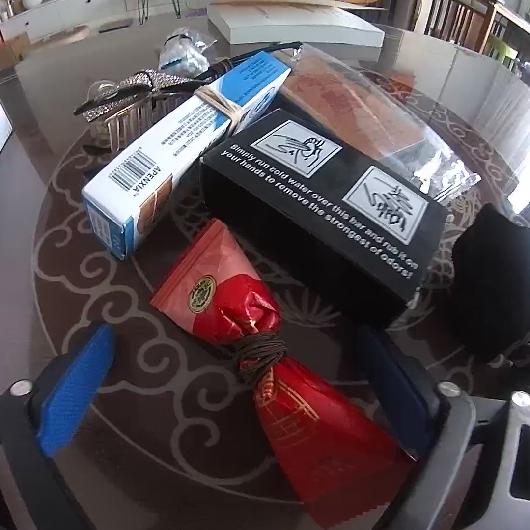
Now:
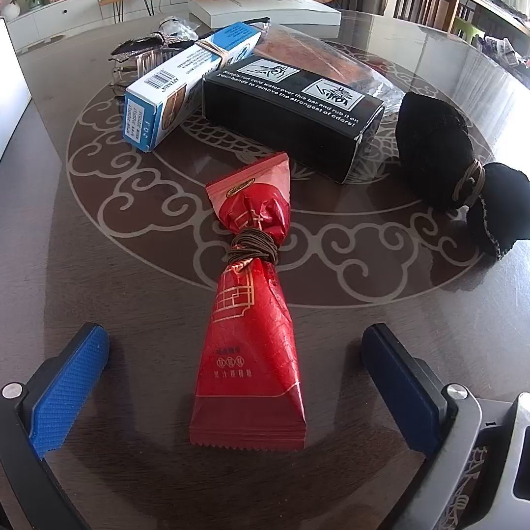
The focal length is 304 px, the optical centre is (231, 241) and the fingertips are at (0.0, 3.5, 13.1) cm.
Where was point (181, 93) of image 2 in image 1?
[166, 189]
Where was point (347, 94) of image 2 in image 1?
[405, 204]
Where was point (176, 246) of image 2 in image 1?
[152, 418]
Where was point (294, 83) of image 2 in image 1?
[333, 180]
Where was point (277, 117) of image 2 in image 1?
[304, 240]
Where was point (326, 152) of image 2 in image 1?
[364, 299]
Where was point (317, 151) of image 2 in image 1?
[352, 294]
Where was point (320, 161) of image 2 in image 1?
[352, 306]
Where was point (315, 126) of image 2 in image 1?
[356, 272]
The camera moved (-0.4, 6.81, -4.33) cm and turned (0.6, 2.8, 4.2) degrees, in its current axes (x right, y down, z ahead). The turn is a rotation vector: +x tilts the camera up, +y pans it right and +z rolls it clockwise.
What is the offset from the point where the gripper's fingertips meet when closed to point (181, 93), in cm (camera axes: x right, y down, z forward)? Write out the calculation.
Same point in image 1: (166, 189)
Lens distortion: too large to triangulate
Estimated depth ≈ 15.9 cm
Right of the camera ≈ -2.9 cm
Down from the camera ≈ -8.6 cm
From the fingertips = (right, down, depth) - fingertips = (-2.9, -8.6, 15.9) - (0.0, 3.5, 13.1) = (-2.9, -12.1, 2.8) cm
Between the fingers? no
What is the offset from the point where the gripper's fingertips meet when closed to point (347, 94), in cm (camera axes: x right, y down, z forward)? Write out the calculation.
Same point in image 1: (405, 204)
Lens distortion: too large to triangulate
Estimated depth ≈ 15.6 cm
Right of the camera ≈ 6.8 cm
Down from the camera ≈ -8.7 cm
From the fingertips = (right, down, depth) - fingertips = (6.8, -8.7, 15.6) - (0.0, 3.5, 13.1) = (6.8, -12.2, 2.5) cm
Between the fingers? no
